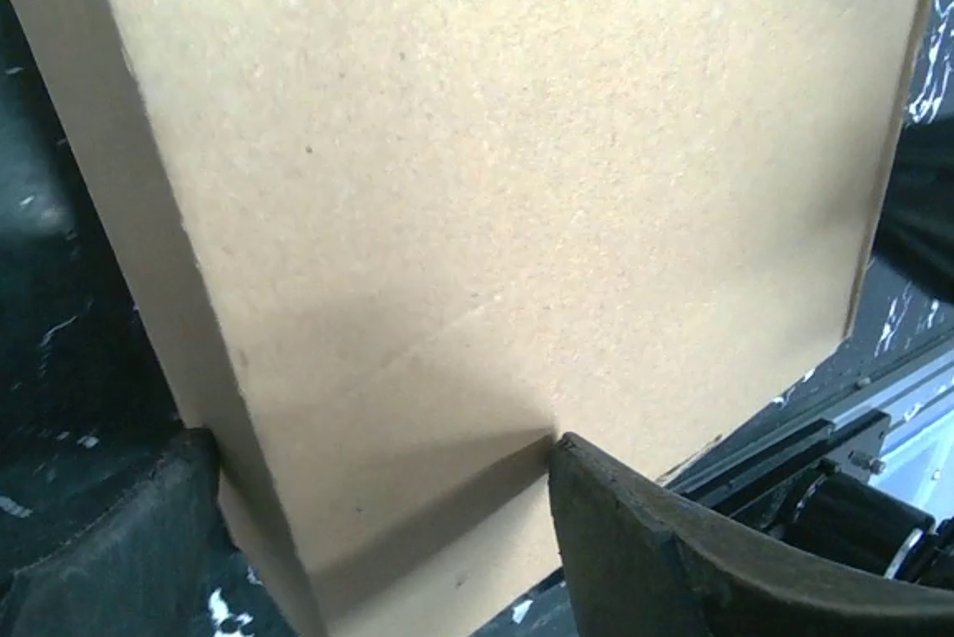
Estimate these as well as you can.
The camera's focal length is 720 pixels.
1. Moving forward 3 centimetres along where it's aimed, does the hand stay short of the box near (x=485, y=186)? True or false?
false
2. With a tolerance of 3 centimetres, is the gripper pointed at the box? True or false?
false
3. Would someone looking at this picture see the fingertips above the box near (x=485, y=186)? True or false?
false
